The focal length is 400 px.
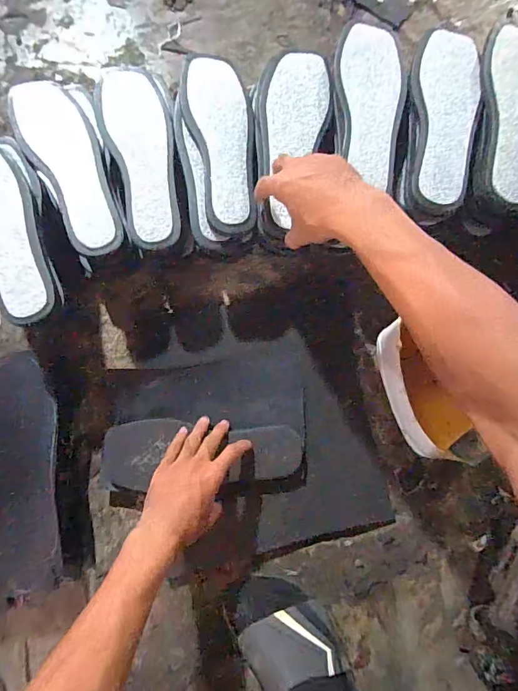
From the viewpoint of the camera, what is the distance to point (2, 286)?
469 millimetres

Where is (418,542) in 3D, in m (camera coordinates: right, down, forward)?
(0.218, 0.269, 0.552)

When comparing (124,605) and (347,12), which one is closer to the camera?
(124,605)

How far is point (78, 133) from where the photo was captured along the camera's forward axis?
0.525 metres

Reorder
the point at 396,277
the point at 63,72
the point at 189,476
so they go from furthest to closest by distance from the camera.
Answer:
1. the point at 63,72
2. the point at 189,476
3. the point at 396,277

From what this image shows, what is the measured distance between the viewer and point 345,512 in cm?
55.9

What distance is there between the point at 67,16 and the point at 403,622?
42.77 inches

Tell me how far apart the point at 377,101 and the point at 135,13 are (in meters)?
0.497

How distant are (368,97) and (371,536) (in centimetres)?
57.5

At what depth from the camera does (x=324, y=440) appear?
0.576 metres

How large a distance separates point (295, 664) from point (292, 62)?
727 millimetres

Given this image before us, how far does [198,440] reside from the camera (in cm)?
51.1

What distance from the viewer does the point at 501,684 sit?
0.495 metres

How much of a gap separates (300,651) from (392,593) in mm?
151

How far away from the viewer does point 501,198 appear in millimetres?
482

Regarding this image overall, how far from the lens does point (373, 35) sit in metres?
0.524

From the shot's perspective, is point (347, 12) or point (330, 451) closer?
point (330, 451)

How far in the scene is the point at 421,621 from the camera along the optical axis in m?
0.532

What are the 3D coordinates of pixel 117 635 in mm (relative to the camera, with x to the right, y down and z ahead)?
(-117, 240, 335)

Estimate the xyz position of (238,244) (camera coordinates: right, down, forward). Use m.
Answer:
(-0.026, -0.131, 0.523)

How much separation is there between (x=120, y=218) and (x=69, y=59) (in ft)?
1.310

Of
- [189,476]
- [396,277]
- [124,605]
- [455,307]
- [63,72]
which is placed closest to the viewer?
[455,307]

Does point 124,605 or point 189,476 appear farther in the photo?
point 189,476
